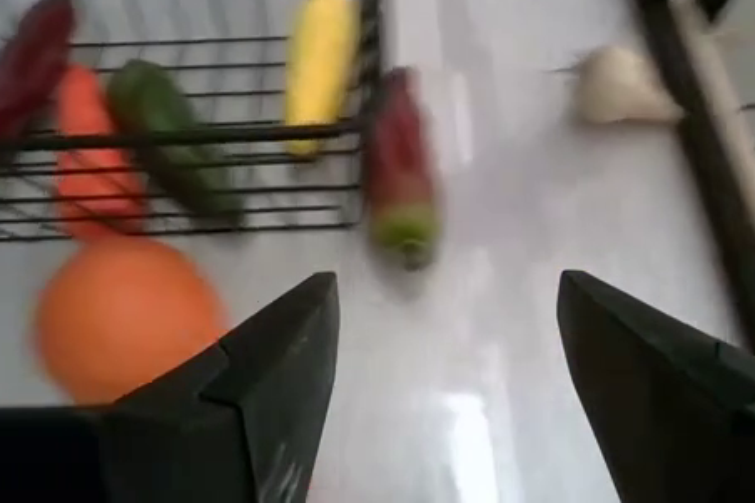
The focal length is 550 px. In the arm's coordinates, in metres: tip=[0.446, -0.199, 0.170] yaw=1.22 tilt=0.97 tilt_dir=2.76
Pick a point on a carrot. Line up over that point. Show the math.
Carrot: pixel (104, 216)
Spot straight below the gripper: (406, 455)
Gap right in the picture ≈ -0.153 m
Gap up in the picture ≈ 0.105 m
Picture right, in the arm's axes = (cos(yaw), sin(yaw)) = (cos(1.22), sin(1.22)) = (0.344, 0.939)
Picture up, in the arm's axes = (-sin(yaw), cos(yaw)) = (-0.939, 0.344)
Move = gap right × picture right + gap up × picture up = -0.153 × (0.344, 0.939) + 0.105 × (-0.939, 0.344) = (-0.151, -0.108) m
New position = tip + move = (0.446, -0.199) + (-0.151, -0.108) = (0.295, -0.307) m
Length of the move = √((-0.151)² + (-0.108)²) = 0.186 m
Lined up to begin with (within 0.02 m)? 0.186 ≥ 0.02, so no
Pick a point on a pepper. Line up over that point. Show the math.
Pepper: pixel (4, 94)
Spot straight below the gripper: (406, 455)
Gap right in the picture ≈ -0.226 m
Gap up in the picture ≈ 0.176 m
Picture right, in the arm's axes = (cos(yaw), sin(yaw)) = (cos(1.22), sin(1.22)) = (0.344, 0.939)
Picture up, in the arm's axes = (-sin(yaw), cos(yaw)) = (-0.939, 0.344)
Move = gap right × picture right + gap up × picture up = -0.226 × (0.344, 0.939) + 0.176 × (-0.939, 0.344) = (-0.243, -0.152) m
New position = tip + move = (0.446, -0.199) + (-0.243, -0.152) = (0.203, -0.351) m
Length of the move = √((-0.243)² + (-0.152)²) = 0.287 m
Lined up to begin with (within 0.02 m)? 0.287 ≥ 0.02, so no
